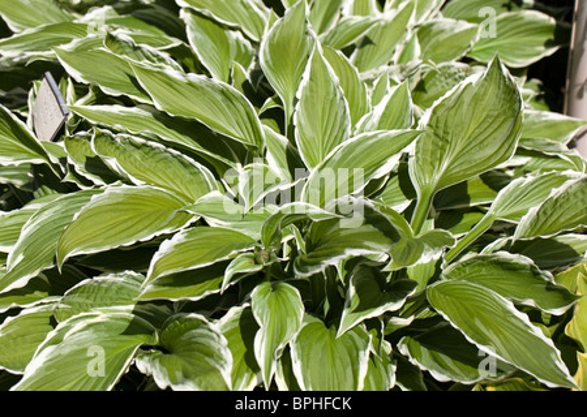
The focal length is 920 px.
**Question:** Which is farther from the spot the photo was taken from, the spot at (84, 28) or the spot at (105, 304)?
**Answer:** The spot at (84, 28)

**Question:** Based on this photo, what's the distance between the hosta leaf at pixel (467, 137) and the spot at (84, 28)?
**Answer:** 52.4 cm

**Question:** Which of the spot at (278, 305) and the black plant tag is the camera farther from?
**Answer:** The black plant tag

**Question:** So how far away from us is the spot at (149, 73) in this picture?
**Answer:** 97.5 cm

